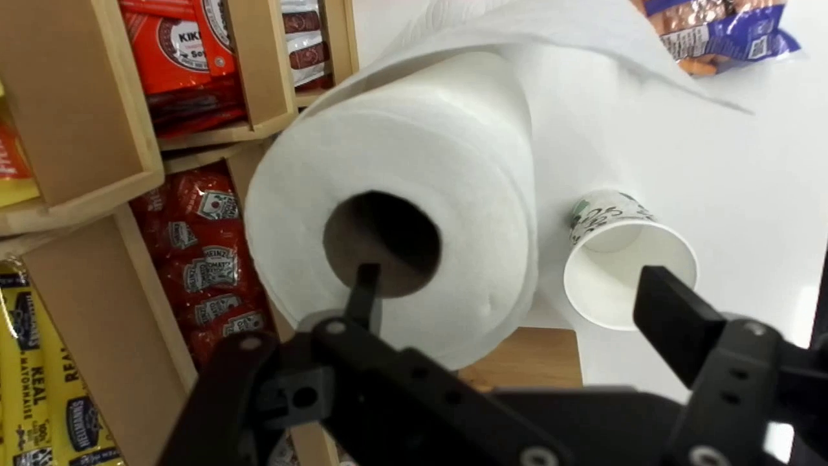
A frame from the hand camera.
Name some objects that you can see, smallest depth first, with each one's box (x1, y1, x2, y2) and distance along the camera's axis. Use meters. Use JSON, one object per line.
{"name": "white paper towel roll", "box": [245, 52, 538, 369], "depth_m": 0.146}
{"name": "yellow mayonnaise packet", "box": [0, 263, 52, 466], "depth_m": 0.203}
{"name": "yellow mayonnaise packet", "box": [36, 306, 124, 466], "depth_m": 0.209}
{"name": "red ketchup packet", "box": [123, 12, 210, 94], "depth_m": 0.258}
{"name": "red ketchup packet", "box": [193, 0, 236, 76], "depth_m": 0.264}
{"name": "red ketchup packet", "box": [129, 183, 169, 227], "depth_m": 0.294}
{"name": "red ketchup packet", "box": [169, 171, 239, 228], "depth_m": 0.308}
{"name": "red ketchup packet", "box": [191, 219, 261, 297], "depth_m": 0.315}
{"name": "red ketchup packet", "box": [158, 257, 211, 307], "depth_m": 0.323}
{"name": "purple snack bag", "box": [643, 0, 800, 74], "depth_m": 0.327}
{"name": "red ketchup packet", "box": [176, 289, 244, 329], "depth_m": 0.335}
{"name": "white paper cup", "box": [564, 190, 698, 331], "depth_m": 0.426}

